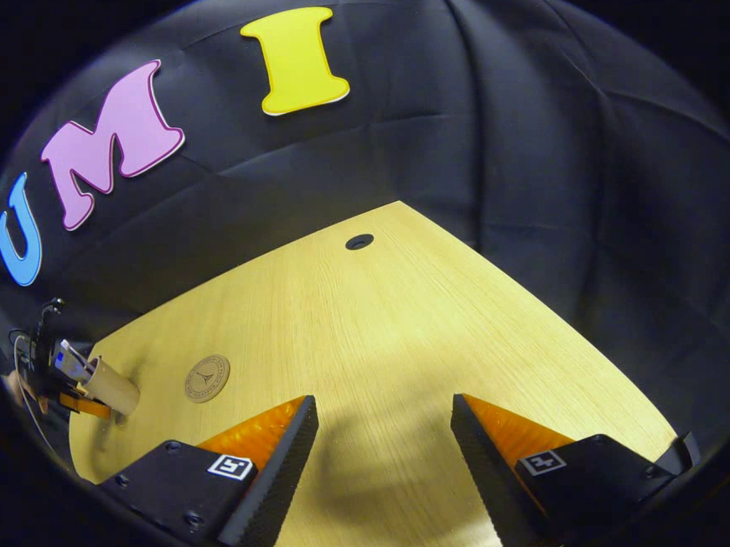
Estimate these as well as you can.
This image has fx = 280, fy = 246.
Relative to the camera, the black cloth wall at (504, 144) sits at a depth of 42.7 cm.
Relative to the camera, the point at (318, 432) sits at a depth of 20.2 cm.
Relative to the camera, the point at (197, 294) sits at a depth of 51.4 cm.
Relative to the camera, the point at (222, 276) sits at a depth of 55.3 cm.
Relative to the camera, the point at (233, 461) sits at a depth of 6.4 cm.
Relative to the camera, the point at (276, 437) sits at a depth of 9.5 cm.
